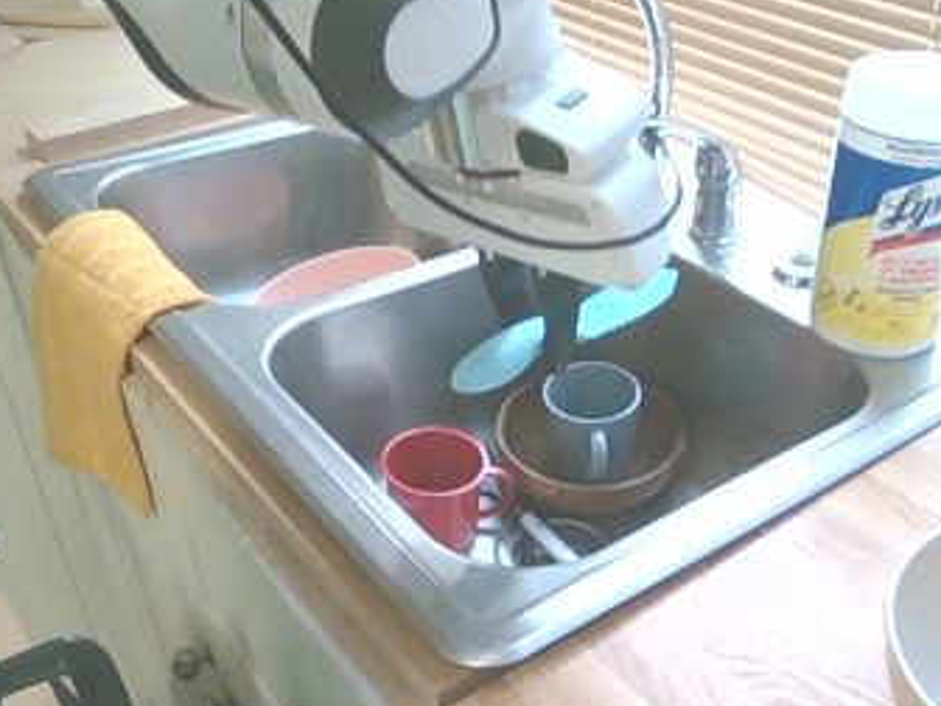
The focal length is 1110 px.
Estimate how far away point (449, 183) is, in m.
0.67
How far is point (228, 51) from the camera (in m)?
0.51
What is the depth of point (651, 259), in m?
0.62
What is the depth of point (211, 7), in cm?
50.8
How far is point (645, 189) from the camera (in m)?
0.60
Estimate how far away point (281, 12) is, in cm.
48.3
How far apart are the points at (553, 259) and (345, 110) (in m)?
0.19
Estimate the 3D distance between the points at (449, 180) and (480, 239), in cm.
4.0
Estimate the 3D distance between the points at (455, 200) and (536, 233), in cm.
6.3
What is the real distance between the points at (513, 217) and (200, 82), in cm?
19.0
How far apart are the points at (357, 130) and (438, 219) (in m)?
0.19
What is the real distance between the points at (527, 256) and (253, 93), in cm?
19.8
